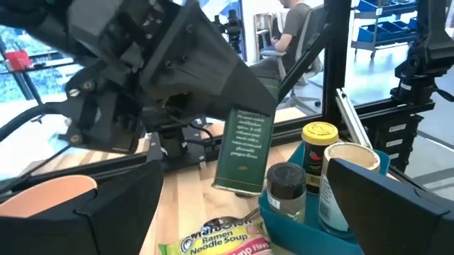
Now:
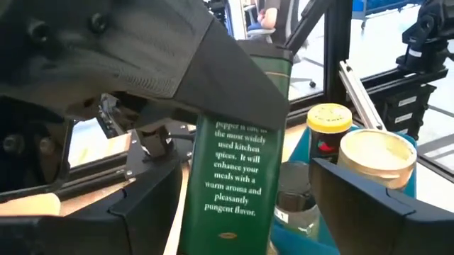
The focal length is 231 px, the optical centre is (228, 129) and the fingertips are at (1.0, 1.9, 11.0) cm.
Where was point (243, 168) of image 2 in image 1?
[252, 134]
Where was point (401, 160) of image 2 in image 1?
[367, 165]
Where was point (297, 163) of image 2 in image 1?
[293, 165]
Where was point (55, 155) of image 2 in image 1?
[132, 135]
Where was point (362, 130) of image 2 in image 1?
[343, 143]
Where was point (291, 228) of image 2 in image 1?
[282, 214]
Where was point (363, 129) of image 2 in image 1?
[343, 142]
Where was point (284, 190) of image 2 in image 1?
[277, 181]
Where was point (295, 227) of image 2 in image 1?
[285, 213]
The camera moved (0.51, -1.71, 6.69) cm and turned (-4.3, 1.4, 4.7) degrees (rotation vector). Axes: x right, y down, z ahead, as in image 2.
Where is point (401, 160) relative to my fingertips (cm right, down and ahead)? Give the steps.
Same point in image 1: (367, 165)
Lens distortion: small
Corrected for the turn = (367, 165) rotated by (4.3, -1.4, -4.7) degrees = (360, 136)
Parallax in x = 360 − 401 = -41 px
Pixels from centre = 360 − 228 = 132 px
Depth = (focal length × move right − pixels from centre × move ahead) ÷ parallax = (231 × 0.51 − 132 × 6.69) ÷ (-41) = (117.81 − 883.08) ÷ (-41) = -765.27 ÷ (-41) = 18.7 cm
Right of the camera ≈ 14.2 cm
Down from the camera ≈ 2.5 cm
From the fingertips = (right, down, depth) − fingertips = (14.2, 2.5, 18.7) − (1.0, 1.9, 11.0) = (13.2, 0.6, 7.7) cm
Is that point where the fingertips would close? no
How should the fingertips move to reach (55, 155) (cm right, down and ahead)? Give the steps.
Same point in image 1: (132, 135)
Lens distortion: small
Corrected for the turn = (132, 135) rotated by (4.3, -1.4, -4.7) degrees = (125, 126)
Parallax in x = 125 − 55 = 70 px
Pixels from centre = 125 − 228 = -103 px
Depth = (focal length × move right − pixels from centre × move ahead) ÷ parallax = (231 × 0.51 − (-103) × 6.69) ÷ 70 = (117.81 − (-689.07)) ÷ 70 = 806.88 ÷ 70 = 11.5 cm
Right of the camera = (x − centre x) × depth ÷ focal length = (55 − 228) × 11.5 ÷ 231 = -8.6 cm
Down from the camera = (y − centre y) × depth ÷ focal length = (155 − 129) × 11.5 ÷ 231 = 1.3 cm
From the fingertips = (right, down, depth) − fingertips = (-8.6, 1.3, 11.5) − (1.0, 1.9, 11.0) = (-9.6, -0.6, 0.5) cm
Is that point where the fingertips would close? no
